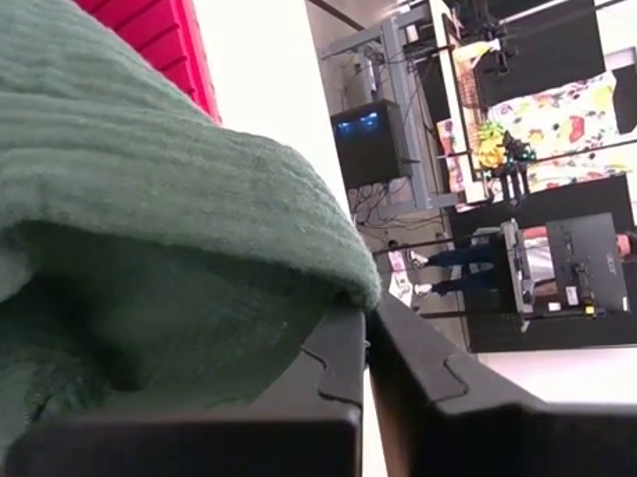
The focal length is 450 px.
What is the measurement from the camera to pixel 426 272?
3.863 metres

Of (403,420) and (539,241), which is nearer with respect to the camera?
(403,420)

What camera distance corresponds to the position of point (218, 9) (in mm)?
813

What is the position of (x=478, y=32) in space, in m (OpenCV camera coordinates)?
(1.020, -1.318, 2.860)

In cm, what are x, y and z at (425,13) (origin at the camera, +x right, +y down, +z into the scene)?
(67.2, -141.9, 281.1)

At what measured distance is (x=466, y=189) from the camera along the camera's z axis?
2718 mm

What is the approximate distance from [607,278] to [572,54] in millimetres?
2943

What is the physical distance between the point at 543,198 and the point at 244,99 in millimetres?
4619

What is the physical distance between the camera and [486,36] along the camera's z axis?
2838 millimetres

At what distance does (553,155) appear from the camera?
4588mm

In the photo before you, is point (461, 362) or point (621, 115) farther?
point (621, 115)

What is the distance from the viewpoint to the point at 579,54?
4377 mm

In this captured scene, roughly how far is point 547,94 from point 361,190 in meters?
2.864

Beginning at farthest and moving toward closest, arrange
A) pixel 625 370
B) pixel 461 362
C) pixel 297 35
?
pixel 625 370 > pixel 297 35 > pixel 461 362

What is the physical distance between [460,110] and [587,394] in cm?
295.6

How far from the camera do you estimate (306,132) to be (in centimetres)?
100.4

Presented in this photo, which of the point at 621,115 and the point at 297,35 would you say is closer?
the point at 297,35

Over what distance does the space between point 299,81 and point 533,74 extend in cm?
443.8

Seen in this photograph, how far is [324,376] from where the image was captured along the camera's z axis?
0.207 feet

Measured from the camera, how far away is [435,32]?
2.692 meters

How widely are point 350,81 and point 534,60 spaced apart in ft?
7.921

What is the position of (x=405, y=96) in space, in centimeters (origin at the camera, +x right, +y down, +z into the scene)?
(56.2, -91.7, 288.9)

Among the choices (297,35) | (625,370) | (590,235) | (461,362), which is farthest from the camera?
(625,370)
